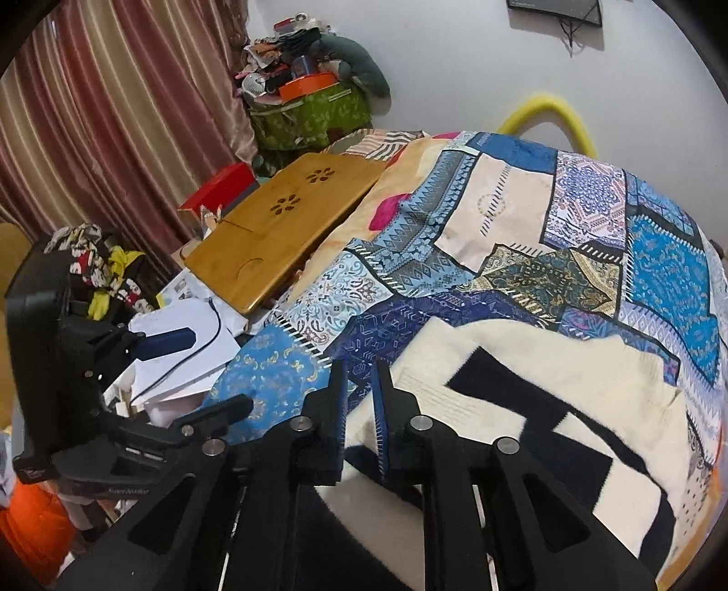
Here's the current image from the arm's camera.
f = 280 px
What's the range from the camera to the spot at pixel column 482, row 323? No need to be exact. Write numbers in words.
twenty-five centimetres

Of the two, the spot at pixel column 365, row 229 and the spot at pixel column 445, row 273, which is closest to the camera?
the spot at pixel column 445, row 273

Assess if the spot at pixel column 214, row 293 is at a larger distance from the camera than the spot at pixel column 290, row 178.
no

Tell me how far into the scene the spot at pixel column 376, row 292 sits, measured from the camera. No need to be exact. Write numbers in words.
thirty-eight centimetres

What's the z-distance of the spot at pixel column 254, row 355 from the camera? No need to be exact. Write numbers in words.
thirty-five centimetres

